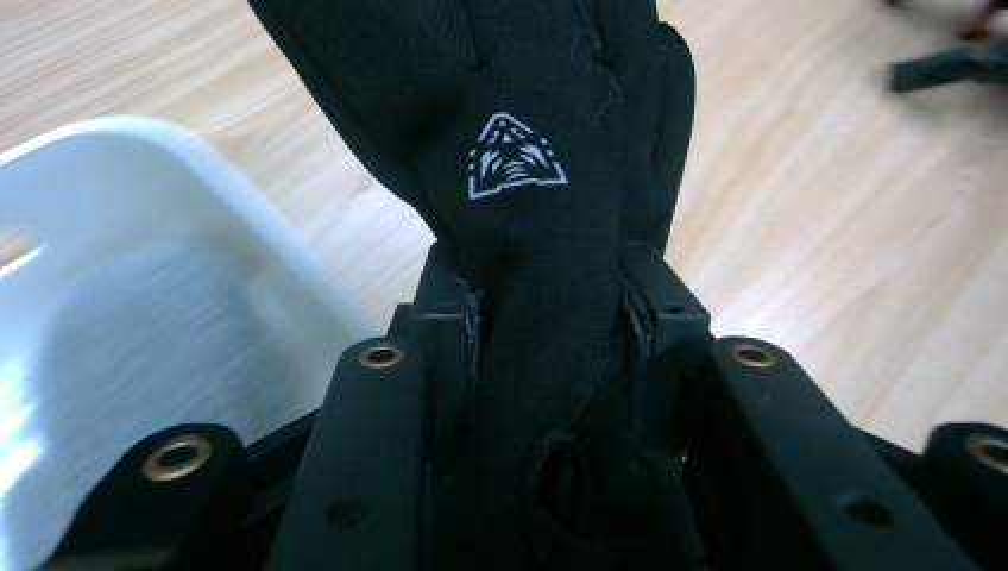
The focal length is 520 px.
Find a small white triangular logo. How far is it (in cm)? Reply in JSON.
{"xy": [517, 160], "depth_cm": 9.5}
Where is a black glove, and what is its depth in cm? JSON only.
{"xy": [536, 239], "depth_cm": 9.1}
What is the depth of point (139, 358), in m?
0.228
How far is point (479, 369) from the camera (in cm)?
8.6
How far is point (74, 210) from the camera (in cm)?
20.6
